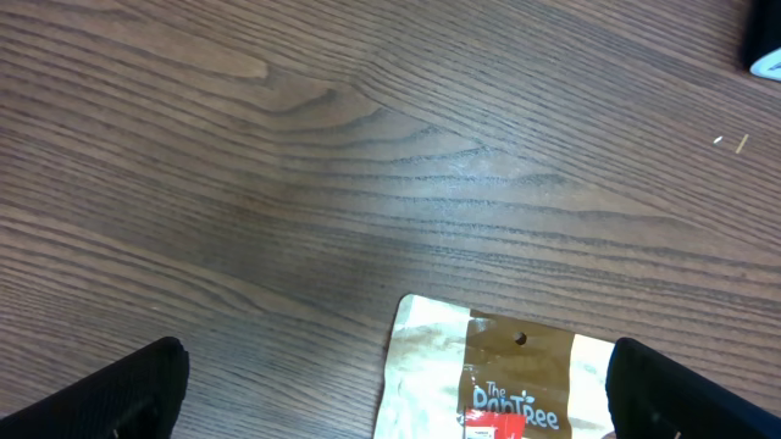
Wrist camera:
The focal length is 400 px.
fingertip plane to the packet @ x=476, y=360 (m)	0.112
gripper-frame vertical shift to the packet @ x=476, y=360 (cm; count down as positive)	11.4
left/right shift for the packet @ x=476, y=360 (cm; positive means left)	-5.3
